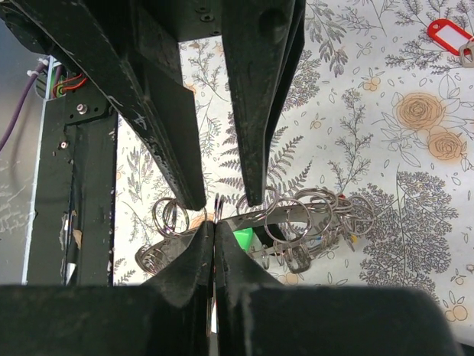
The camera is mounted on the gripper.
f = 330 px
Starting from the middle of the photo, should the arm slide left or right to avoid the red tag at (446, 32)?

left

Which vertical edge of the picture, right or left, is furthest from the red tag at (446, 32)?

left

